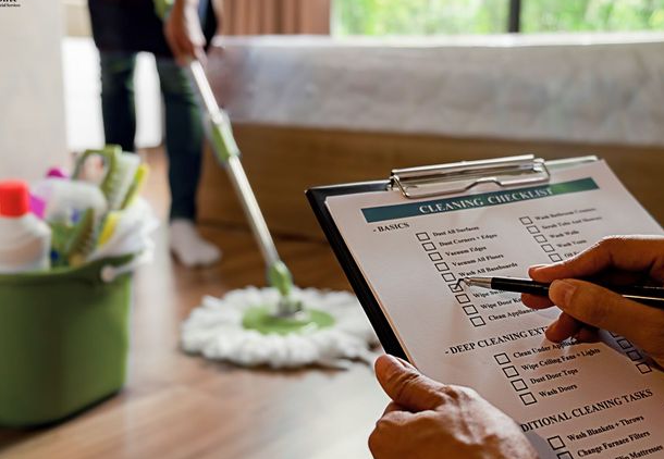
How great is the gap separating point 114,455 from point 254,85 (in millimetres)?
1427

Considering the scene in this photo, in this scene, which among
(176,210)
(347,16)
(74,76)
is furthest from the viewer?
(347,16)

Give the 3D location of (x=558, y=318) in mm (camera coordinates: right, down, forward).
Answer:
(169, 66, 553)

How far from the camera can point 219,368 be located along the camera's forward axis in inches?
47.2

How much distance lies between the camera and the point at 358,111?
1.96 meters

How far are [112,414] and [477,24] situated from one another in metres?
3.38

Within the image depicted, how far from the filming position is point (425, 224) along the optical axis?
1.90 ft

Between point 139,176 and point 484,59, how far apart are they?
3.35 ft

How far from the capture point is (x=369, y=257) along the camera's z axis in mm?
545

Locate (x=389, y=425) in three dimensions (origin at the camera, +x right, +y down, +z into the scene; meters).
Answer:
(0.03, 0.12, 0.45)

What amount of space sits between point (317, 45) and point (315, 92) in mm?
134

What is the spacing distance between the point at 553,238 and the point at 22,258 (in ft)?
2.06

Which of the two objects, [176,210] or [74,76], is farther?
[74,76]

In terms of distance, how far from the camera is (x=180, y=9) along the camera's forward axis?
1.52m

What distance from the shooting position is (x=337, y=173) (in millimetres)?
2008

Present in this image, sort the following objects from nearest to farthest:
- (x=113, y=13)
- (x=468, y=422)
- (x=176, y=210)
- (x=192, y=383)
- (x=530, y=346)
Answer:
(x=468, y=422) < (x=530, y=346) < (x=192, y=383) < (x=113, y=13) < (x=176, y=210)

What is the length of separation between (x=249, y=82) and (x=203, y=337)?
1.08 metres

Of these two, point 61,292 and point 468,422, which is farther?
point 61,292

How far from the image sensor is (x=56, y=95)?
1.08m

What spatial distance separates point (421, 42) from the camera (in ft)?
6.41

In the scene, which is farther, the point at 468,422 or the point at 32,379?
the point at 32,379

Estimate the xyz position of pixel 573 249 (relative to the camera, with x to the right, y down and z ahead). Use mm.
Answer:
(202, 17, 622)

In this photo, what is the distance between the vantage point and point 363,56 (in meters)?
1.95
